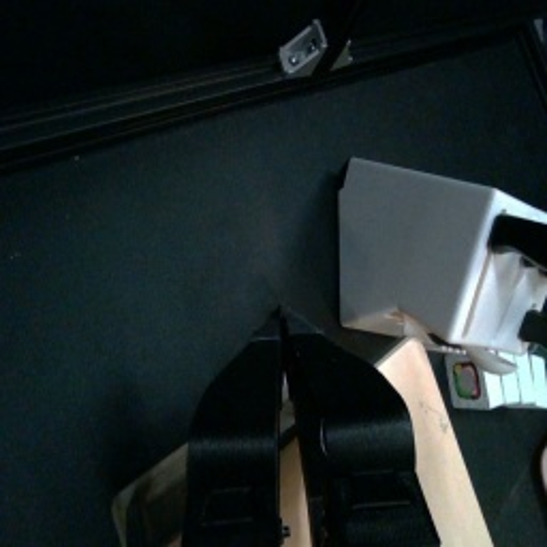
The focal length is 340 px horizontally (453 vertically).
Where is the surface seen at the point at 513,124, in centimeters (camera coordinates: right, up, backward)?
(28.5, 13.5, -39.5)

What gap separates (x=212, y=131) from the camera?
0.776 ft

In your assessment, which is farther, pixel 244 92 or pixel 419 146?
pixel 419 146

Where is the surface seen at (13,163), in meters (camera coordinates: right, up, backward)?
(-0.143, 0.046, -0.182)

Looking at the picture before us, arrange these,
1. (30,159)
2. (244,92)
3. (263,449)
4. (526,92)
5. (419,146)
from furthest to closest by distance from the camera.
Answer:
(526,92)
(419,146)
(244,92)
(30,159)
(263,449)

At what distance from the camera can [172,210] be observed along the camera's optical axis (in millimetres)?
218

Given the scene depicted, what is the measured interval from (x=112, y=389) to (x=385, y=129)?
27.2 centimetres

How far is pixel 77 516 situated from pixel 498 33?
531 millimetres

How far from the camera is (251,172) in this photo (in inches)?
9.63

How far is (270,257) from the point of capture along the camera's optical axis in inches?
9.50

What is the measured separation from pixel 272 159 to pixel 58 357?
0.555ft

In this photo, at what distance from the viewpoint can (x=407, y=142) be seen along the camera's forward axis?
315 millimetres

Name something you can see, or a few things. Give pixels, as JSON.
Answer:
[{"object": "white box", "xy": [428, 246]}]

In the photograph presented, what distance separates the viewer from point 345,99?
291mm

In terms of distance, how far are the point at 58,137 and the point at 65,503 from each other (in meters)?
0.148

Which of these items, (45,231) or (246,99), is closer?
(45,231)

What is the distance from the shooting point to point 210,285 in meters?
0.221

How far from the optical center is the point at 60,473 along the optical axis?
0.574 feet
